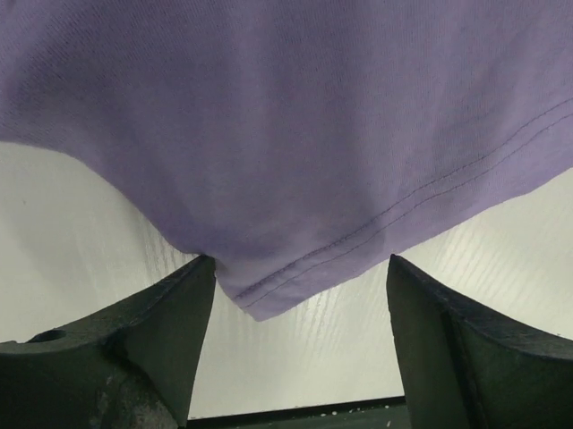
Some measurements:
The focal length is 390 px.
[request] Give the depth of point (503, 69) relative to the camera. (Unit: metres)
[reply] Roughly 0.115 m.
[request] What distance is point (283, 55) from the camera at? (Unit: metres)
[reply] Roughly 0.106 m.
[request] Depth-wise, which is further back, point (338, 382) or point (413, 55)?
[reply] Point (338, 382).
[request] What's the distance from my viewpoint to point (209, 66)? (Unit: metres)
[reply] Roughly 0.105 m.
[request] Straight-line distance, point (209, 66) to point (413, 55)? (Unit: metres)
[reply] Roughly 0.058 m.
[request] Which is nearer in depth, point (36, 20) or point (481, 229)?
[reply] Point (36, 20).
